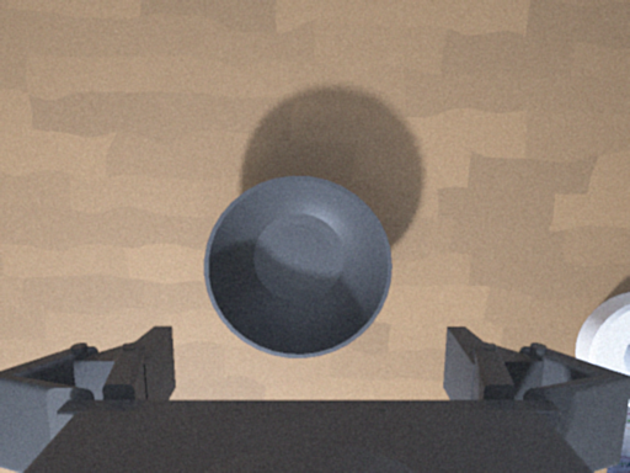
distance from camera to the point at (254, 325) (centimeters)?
32.8
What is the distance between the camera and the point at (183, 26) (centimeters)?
31.4
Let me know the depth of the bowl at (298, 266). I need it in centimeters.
34.4
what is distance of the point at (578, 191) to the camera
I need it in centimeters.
34.3
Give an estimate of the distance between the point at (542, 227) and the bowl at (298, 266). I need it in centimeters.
18.9
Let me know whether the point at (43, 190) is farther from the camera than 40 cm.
no
